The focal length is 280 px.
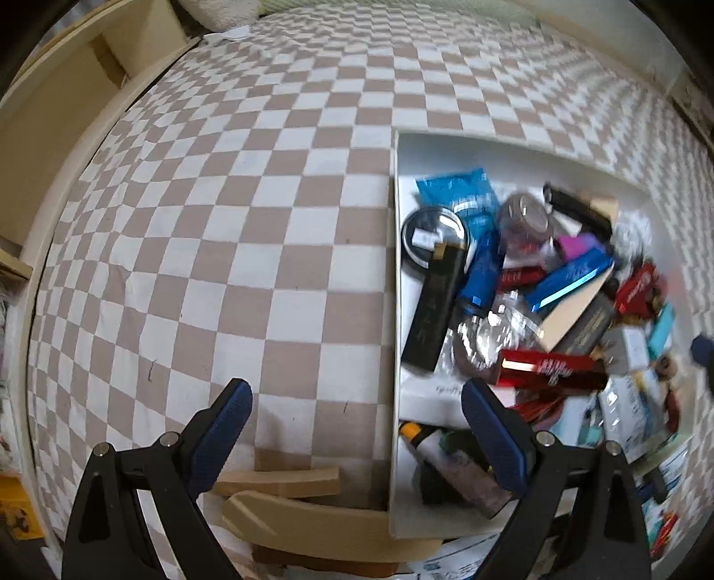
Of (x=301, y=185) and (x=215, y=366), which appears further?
(x=301, y=185)

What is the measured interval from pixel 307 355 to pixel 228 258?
10.3 centimetres

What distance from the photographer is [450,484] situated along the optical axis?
119 mm

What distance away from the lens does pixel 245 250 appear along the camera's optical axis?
0.205 metres

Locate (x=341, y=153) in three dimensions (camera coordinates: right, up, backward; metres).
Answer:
(-0.012, 0.146, -0.234)

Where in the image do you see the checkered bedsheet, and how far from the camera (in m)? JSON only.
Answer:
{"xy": [223, 250], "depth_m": 0.206}

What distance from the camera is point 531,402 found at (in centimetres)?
12.9

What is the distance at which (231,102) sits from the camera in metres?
0.271

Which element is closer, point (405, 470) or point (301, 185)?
point (405, 470)

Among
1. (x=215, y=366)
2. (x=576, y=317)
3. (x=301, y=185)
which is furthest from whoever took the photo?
(x=301, y=185)

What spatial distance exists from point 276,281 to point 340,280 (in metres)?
0.048

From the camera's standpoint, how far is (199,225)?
0.702ft

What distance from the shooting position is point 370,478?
0.152 m

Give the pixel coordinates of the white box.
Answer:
[398, 285]

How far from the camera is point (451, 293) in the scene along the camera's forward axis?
15.4 centimetres

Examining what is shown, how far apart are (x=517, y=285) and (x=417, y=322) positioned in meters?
0.078

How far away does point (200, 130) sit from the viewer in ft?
0.845

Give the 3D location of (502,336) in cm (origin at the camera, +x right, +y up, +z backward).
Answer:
(8.8, -1.8, -14.5)

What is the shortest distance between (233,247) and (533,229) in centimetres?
23.2
